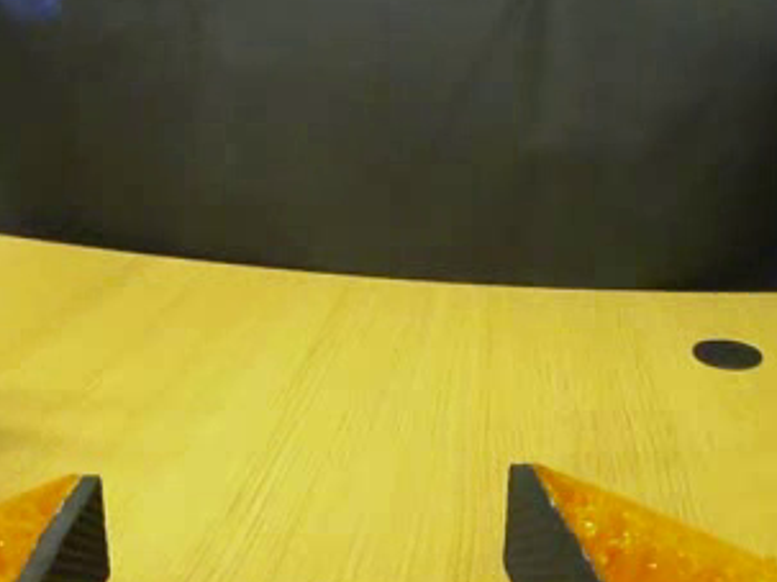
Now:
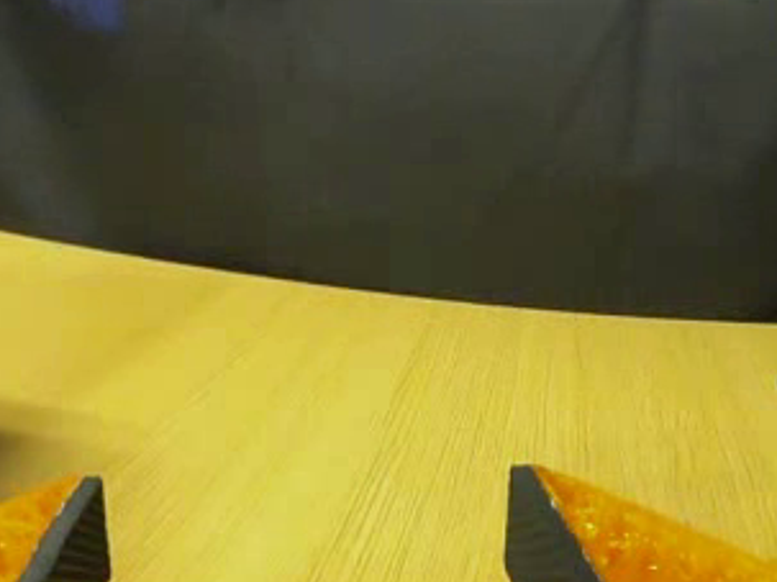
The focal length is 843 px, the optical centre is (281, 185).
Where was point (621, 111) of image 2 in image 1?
[526, 82]
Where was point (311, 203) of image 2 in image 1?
[222, 184]
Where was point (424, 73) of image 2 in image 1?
[327, 50]
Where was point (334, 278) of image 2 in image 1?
[249, 257]
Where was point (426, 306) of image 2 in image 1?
[340, 282]
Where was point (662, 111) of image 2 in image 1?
[568, 81]
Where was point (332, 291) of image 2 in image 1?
[246, 269]
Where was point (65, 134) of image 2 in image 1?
out of view
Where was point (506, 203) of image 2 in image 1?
[414, 177]
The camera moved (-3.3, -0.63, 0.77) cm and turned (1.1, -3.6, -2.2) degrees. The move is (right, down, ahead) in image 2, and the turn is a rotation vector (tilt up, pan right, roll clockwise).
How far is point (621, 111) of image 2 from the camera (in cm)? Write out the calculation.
In image 1: (526, 82)
Lens distortion: too large to triangulate
Depth by eye: about 67.4 cm
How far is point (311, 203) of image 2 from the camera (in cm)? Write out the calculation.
In image 1: (222, 184)
Lens distortion: small
With the camera's turn undone = (222, 184) rotated by (-1.1, 3.6, 2.2) degrees = (275, 199)
Parallax in x = 275 - 311 = -36 px
Pixels from centre = 275 - 281 = -6 px
Depth = (focal length * move right - pixels from centre * move ahead) / parallax = (843 * (-3.3) - (-6) * 0.77) / (-36) = (-2781.9 - (-4.62)) / (-36) = -2777.28 / (-36) = 77.1 cm
